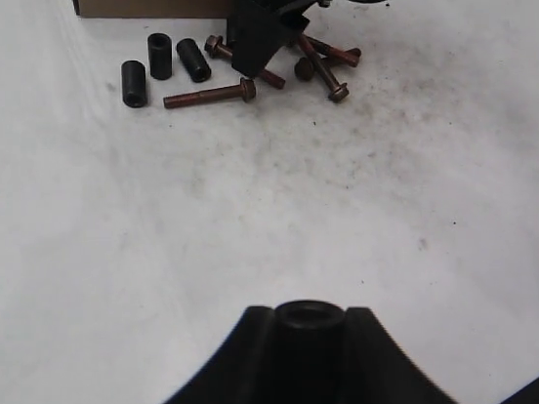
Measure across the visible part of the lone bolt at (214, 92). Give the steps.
Actual size ≈ 7.1 cm
Opposite edges: (165, 98), (255, 88)
Size in pixels = √((255 - 165)² + (98 - 88)²) = 91 px
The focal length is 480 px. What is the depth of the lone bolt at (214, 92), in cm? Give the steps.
Distance from the camera = focal length × actual size / size in pixels = 480 × 7.1 / 91 = 37.5 cm
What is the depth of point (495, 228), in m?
0.40
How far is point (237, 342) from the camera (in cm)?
9.5
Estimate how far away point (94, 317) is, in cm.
29.3
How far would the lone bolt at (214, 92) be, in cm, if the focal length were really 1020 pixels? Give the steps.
Distance from the camera = focal length × actual size / size in pixels = 1020 × 7.1 / 91 = 79.6 cm
